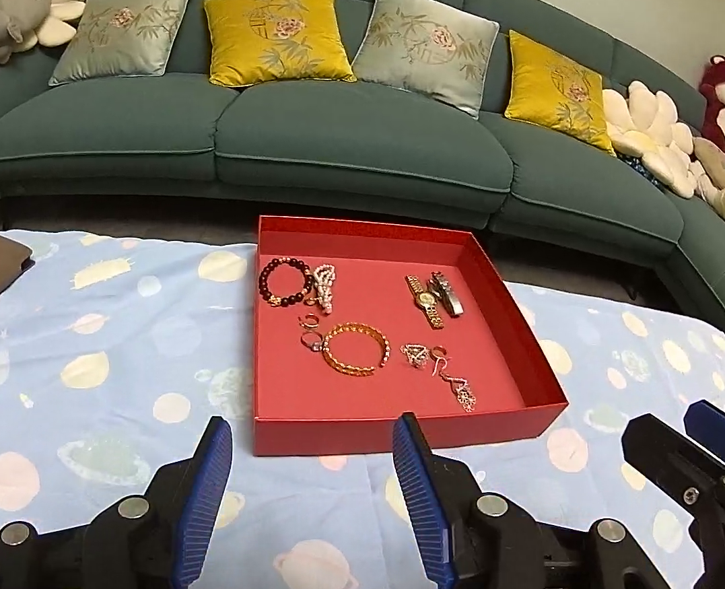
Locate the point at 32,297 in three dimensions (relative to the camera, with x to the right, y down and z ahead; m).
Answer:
(-0.330, -0.003, 0.325)

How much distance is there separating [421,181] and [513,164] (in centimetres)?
26.2

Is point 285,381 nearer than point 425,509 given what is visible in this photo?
No

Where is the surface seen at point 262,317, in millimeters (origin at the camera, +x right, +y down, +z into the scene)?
(-90, 20, 370)

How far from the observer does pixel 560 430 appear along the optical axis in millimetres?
337

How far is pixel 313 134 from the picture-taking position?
87.3 cm

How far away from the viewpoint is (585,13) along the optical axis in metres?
1.288

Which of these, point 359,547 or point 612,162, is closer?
point 359,547

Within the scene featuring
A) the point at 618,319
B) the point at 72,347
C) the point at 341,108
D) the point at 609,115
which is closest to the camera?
the point at 72,347

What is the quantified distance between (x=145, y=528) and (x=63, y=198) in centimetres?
149.7

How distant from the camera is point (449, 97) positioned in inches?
45.91

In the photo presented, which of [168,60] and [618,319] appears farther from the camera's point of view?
[168,60]

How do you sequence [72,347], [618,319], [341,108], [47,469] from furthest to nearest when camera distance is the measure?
[341,108], [618,319], [72,347], [47,469]

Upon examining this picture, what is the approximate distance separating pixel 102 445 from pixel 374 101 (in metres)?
1.013

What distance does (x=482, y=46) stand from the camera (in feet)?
3.771

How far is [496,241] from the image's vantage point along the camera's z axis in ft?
3.793

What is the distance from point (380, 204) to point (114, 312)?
0.742 metres

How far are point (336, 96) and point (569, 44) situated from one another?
41.97 inches

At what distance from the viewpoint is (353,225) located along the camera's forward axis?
437 millimetres

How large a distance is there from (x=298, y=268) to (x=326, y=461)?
0.215 meters

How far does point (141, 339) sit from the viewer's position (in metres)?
0.320

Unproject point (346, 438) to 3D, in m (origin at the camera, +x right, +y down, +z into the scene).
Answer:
(-0.010, 0.095, 0.265)

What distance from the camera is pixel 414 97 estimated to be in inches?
44.04
